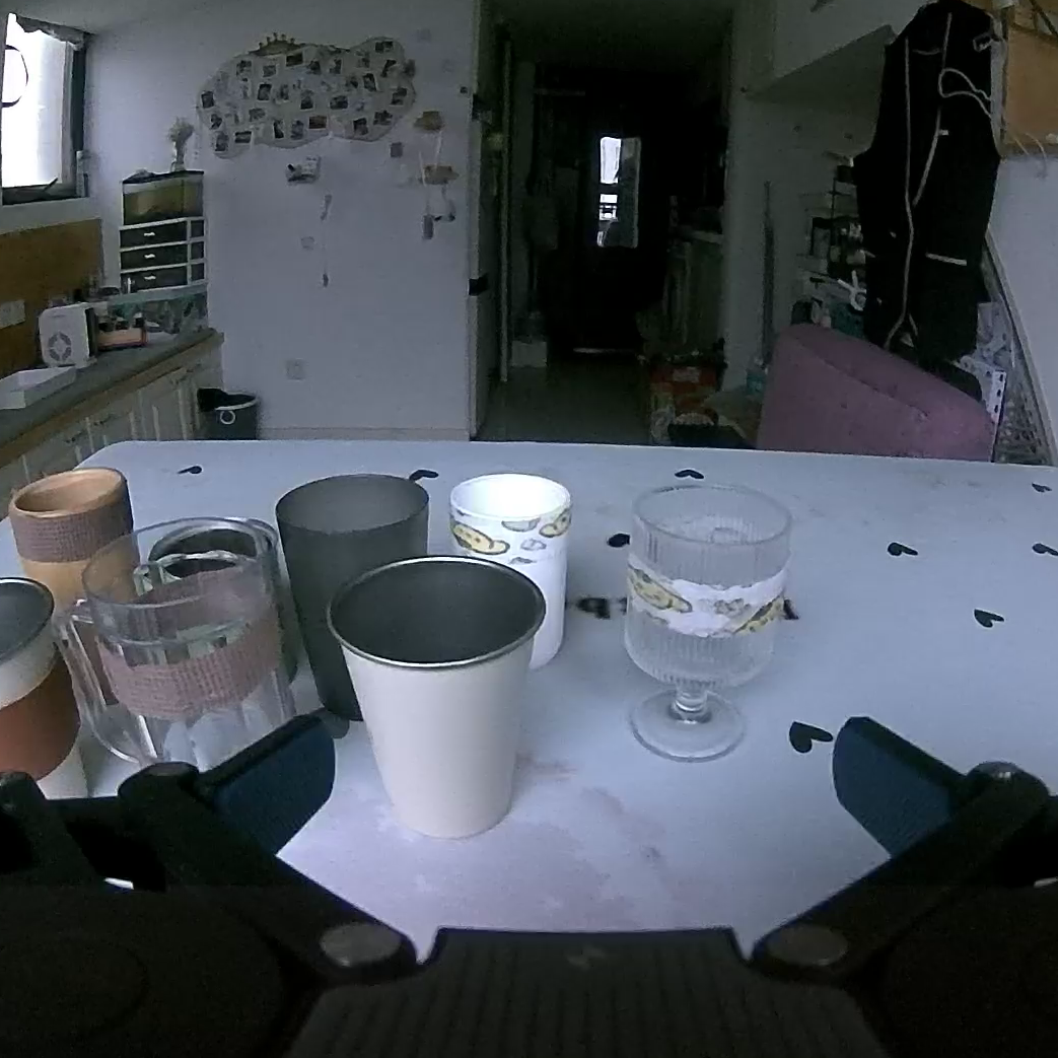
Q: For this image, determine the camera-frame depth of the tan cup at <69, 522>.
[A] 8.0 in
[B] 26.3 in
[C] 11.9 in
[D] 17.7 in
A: [C] 11.9 in
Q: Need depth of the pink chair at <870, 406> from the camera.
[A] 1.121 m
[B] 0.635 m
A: [A] 1.121 m
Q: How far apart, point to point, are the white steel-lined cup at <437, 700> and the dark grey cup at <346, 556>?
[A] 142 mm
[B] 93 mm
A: [B] 93 mm
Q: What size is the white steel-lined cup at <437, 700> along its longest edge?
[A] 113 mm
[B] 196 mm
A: [A] 113 mm
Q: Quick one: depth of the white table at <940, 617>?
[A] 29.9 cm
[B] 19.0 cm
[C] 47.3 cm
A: [C] 47.3 cm
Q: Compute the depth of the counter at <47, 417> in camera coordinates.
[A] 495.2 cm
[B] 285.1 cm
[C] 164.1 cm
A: [C] 164.1 cm
